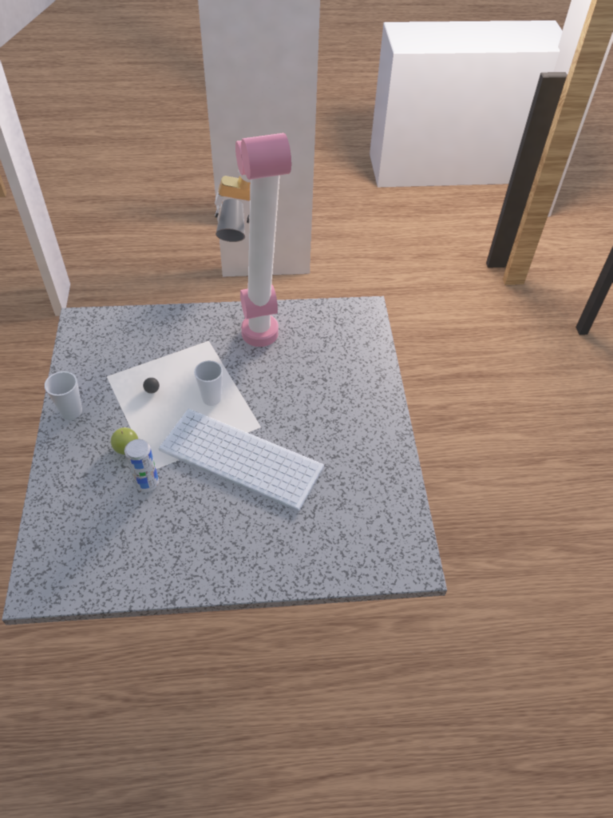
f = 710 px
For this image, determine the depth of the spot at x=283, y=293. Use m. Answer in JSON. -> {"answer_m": 3.14}
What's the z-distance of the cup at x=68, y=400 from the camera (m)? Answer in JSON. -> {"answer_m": 1.61}
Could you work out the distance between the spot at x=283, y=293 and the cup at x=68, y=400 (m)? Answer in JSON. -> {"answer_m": 1.67}
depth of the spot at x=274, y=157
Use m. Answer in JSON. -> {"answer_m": 1.30}
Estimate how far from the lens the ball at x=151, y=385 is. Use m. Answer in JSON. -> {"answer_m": 1.70}
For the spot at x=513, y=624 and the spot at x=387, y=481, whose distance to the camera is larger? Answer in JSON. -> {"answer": "spot at x=513, y=624"}
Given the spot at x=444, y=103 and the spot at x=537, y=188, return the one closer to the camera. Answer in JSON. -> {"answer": "spot at x=537, y=188"}
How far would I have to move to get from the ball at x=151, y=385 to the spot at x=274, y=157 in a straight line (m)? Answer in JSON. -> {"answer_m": 0.65}
